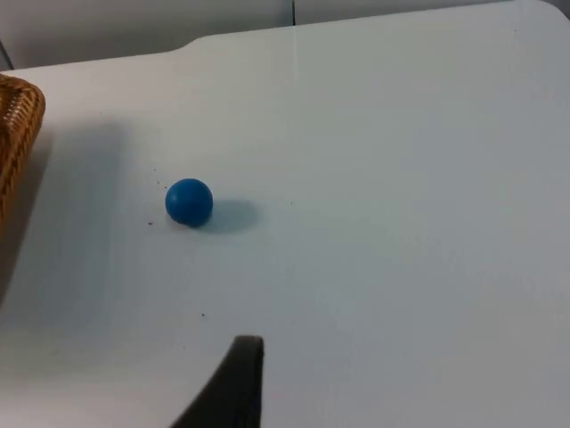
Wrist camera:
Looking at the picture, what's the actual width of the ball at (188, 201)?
41mm
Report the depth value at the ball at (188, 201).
456mm
